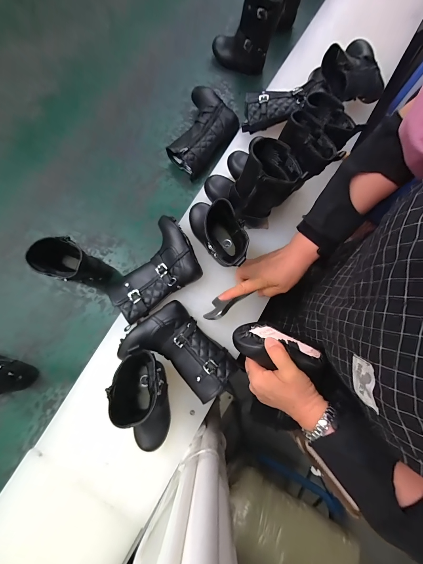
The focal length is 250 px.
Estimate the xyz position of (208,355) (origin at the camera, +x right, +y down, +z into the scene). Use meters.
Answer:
(-0.004, 0.128, 0.443)

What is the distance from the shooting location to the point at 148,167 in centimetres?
63.6

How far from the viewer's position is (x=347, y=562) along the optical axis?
0.644 metres

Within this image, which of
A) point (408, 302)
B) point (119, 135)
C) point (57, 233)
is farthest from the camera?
point (119, 135)

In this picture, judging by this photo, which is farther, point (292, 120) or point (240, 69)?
point (240, 69)

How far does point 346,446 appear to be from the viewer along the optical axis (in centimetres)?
29.7

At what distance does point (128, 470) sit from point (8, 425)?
0.266m

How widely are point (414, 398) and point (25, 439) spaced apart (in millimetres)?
636

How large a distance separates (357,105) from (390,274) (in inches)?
22.58

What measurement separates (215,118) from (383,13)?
23.03 inches

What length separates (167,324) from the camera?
1.454 ft

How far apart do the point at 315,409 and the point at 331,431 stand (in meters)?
0.028

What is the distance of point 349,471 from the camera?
29.0 cm

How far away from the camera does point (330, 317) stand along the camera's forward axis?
31.9cm

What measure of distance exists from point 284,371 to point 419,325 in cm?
16.7

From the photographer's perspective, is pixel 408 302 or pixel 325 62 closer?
pixel 408 302

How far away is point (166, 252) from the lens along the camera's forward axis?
0.470m

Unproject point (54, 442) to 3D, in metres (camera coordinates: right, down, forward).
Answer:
(-0.284, 0.290, 0.461)

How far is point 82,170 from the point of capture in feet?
2.086

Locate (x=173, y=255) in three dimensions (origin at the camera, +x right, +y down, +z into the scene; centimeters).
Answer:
(-7.0, -4.9, 46.7)

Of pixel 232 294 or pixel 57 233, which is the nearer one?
pixel 232 294

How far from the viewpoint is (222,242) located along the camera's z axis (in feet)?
1.473

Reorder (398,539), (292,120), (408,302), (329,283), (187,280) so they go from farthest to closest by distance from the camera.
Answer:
(187,280) > (329,283) > (292,120) > (398,539) > (408,302)
